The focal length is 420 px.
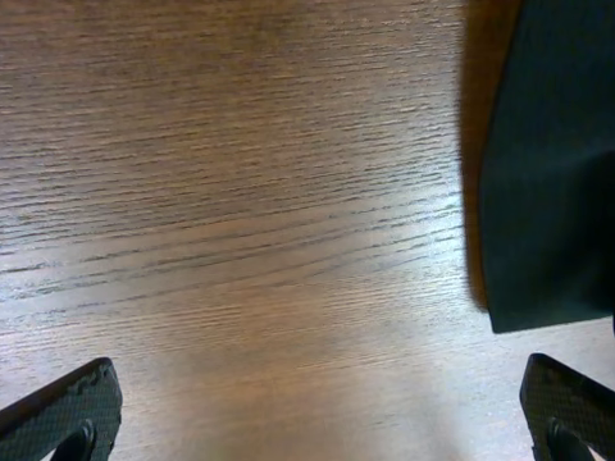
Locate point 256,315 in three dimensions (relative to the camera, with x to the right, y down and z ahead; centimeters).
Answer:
(-2.1, 3.5, 17.2)

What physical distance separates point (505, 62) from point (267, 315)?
12.5 cm

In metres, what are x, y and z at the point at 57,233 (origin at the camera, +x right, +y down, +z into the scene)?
(-0.079, 0.001, 0.134)

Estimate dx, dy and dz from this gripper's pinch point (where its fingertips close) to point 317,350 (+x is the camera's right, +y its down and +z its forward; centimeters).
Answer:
(0.2, 2.1, 9.7)

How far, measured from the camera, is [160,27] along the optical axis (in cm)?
10.5

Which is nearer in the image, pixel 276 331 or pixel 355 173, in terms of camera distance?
pixel 355 173

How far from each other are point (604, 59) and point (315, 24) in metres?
0.086

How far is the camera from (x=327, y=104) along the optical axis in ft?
0.405

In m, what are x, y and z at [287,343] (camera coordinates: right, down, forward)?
(-0.009, 0.050, 0.186)

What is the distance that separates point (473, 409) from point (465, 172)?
17.9 cm

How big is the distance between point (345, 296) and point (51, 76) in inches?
4.89

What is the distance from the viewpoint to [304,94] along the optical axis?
121 mm

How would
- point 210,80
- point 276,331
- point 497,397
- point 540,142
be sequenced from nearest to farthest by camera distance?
point 210,80, point 540,142, point 276,331, point 497,397

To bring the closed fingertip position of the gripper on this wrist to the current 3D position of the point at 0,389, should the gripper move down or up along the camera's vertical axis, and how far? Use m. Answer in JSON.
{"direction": "down", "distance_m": 0.031}

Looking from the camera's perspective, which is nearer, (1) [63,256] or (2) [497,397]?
(1) [63,256]

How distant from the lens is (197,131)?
0.122 m

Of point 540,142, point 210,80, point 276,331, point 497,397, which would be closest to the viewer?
point 210,80

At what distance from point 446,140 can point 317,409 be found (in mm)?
158

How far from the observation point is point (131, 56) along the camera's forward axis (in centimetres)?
10.7

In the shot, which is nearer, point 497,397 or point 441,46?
point 441,46

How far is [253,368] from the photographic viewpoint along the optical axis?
192mm

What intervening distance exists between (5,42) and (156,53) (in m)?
0.034

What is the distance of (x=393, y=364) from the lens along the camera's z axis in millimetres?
210

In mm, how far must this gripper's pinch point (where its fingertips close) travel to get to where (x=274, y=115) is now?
74

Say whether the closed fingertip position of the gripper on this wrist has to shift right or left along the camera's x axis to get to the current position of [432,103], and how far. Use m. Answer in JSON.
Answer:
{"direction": "right", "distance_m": 0.036}

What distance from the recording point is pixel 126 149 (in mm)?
121

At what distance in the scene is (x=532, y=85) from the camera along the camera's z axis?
0.399 feet
